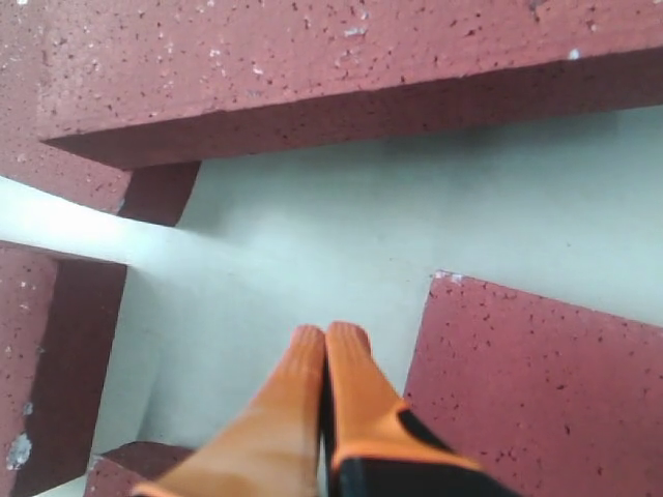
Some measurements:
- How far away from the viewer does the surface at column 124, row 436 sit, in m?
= 0.284
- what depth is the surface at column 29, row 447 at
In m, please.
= 0.243
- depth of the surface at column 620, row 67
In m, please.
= 0.150
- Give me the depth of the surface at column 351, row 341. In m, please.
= 0.106
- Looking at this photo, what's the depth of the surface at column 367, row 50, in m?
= 0.164
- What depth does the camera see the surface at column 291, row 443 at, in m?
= 0.070
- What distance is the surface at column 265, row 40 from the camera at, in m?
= 0.175
